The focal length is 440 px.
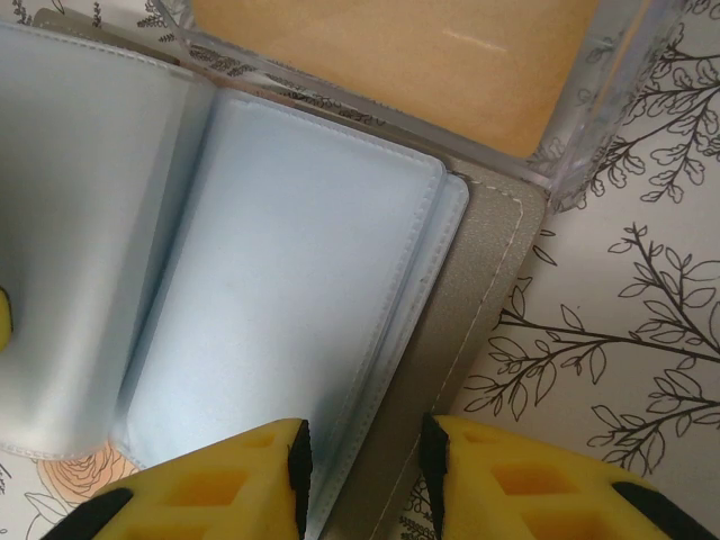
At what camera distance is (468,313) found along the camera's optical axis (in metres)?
0.087

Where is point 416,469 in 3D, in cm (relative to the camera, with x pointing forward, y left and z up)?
(9.3, -1.1, -4.2)

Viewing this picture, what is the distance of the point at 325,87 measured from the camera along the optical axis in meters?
0.098

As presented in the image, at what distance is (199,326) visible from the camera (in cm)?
10.3

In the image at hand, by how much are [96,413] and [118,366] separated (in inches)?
0.52

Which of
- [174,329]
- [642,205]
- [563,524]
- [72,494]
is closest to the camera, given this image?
[563,524]

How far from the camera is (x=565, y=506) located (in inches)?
2.31

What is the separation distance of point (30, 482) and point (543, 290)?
0.535ft

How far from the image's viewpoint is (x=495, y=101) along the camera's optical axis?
7.7 cm

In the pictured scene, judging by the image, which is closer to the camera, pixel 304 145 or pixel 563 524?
pixel 563 524

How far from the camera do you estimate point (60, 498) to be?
133mm

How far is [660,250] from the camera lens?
80mm

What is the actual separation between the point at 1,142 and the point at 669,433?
0.152 meters

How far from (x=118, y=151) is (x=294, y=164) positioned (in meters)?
0.040

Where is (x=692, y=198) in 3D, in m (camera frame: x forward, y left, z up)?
(0.078, -0.059, 0.013)

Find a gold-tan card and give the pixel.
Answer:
(416, 51)

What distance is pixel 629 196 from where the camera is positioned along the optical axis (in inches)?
3.21

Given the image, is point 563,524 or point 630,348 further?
point 630,348
